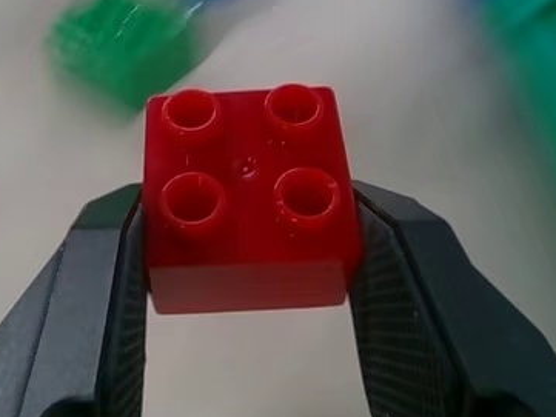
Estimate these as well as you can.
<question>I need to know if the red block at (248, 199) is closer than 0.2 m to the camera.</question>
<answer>Yes.</answer>
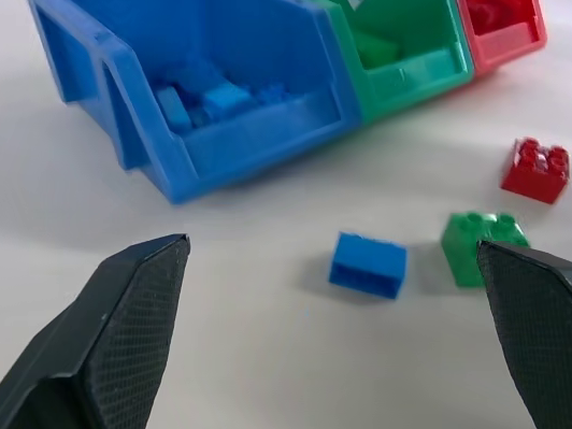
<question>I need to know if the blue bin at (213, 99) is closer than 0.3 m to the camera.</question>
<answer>Yes.</answer>
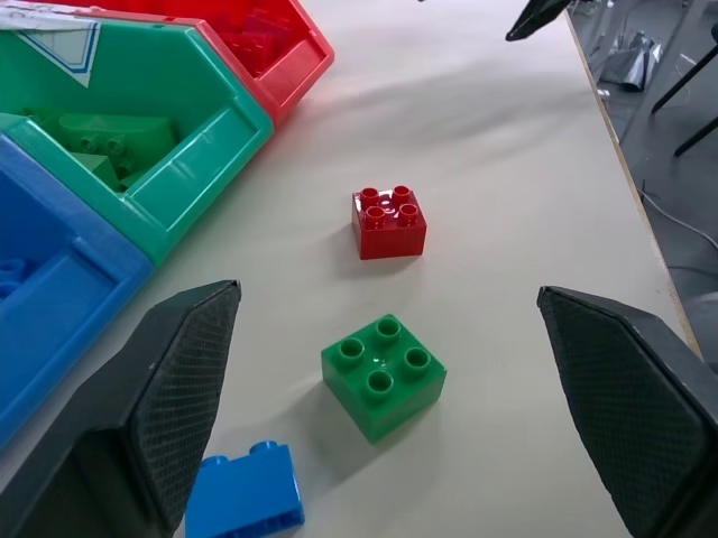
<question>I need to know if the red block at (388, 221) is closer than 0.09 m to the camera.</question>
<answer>No.</answer>
